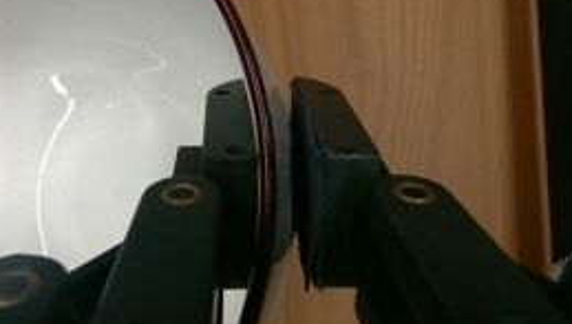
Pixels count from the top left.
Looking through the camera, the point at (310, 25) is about 0.185 m away.
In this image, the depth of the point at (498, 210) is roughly 0.183 m.
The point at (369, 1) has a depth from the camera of 0.187 m.
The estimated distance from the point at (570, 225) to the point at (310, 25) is 0.130 m.
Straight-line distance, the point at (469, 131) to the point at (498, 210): 0.031 m.
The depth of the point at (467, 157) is 0.184 m.
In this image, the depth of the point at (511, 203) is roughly 0.184 m.
